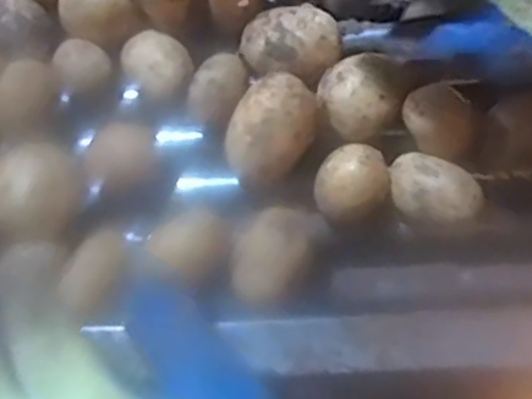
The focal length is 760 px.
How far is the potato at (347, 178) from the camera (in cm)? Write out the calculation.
Edge pixels: (350, 143), (350, 223)
Physical size: about 4.3 cm
Size in pixels = 223 - 143 = 80 px
Depth = focal length * physical size / size in pixels = 760 * 4.3 / 80 = 40.9 cm
